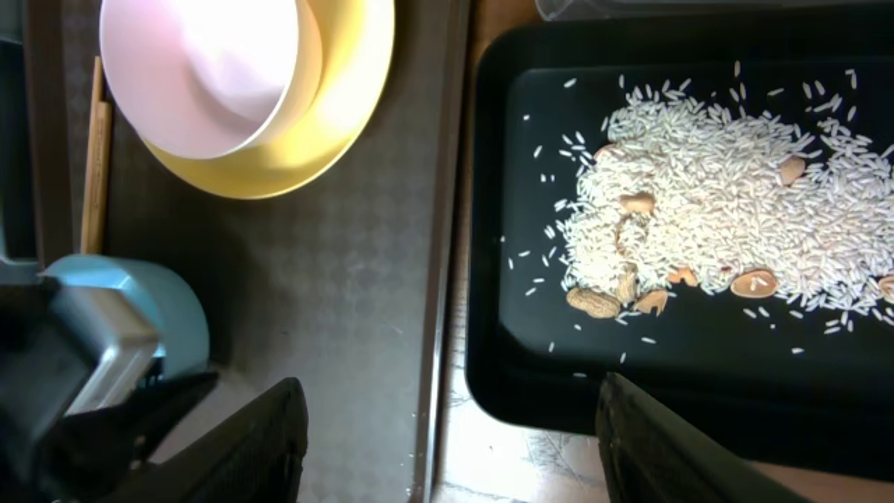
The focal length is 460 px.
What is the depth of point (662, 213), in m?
0.223
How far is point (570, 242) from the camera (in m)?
0.239
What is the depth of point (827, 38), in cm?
19.0
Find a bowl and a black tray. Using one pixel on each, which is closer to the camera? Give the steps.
Bowl: pixel (213, 62), depth: about 27.5 cm
Black tray: pixel (796, 410), depth: about 22.3 cm
Compare the depths: 22.3 < 27.5
Answer: black tray
